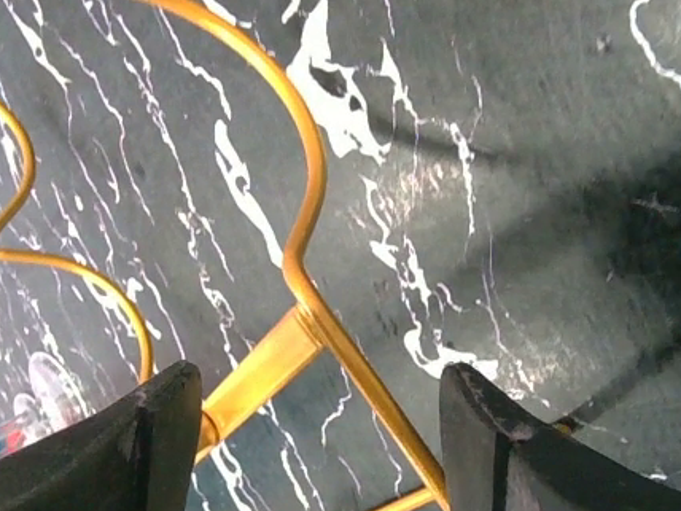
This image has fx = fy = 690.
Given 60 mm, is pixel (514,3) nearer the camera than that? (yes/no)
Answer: no
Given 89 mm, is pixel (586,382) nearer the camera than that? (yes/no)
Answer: no
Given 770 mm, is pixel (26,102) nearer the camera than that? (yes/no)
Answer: yes
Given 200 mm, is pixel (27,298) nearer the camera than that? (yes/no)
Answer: no
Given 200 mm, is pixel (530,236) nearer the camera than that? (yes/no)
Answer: yes
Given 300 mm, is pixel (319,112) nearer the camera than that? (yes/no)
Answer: yes
